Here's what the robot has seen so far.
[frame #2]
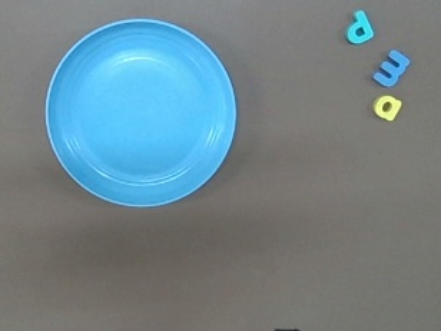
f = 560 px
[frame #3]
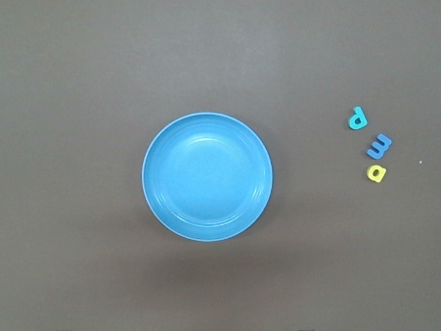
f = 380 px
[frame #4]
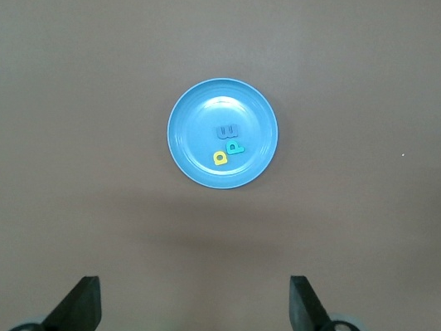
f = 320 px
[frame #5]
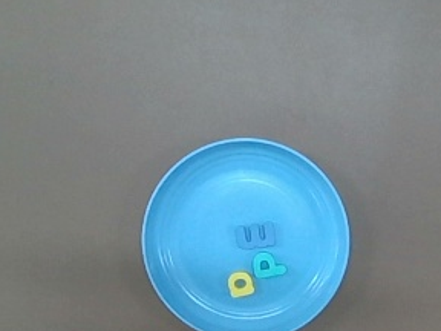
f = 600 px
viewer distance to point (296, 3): 57.8 cm.
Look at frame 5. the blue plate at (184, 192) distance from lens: 58.0 cm.
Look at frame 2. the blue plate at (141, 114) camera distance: 59.0 cm.
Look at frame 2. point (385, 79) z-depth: 61.2 cm.
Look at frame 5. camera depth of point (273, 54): 58.1 cm.
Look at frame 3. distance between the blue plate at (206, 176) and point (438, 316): 46.0 cm.
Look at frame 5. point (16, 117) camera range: 60.1 cm.
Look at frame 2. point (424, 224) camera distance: 66.3 cm.
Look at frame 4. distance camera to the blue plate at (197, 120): 59.2 cm.
